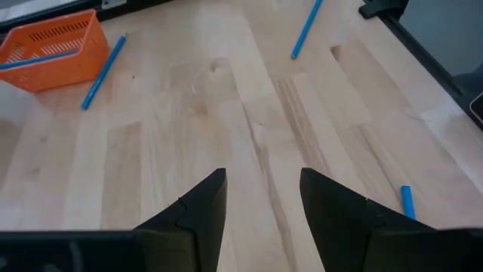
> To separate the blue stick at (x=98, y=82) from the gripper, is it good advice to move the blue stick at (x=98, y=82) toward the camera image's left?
Yes
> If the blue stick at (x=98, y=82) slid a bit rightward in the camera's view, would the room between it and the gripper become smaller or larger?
Smaller
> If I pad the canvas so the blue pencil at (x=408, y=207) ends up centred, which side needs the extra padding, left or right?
Right
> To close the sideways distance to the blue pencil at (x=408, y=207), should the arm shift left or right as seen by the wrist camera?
Right
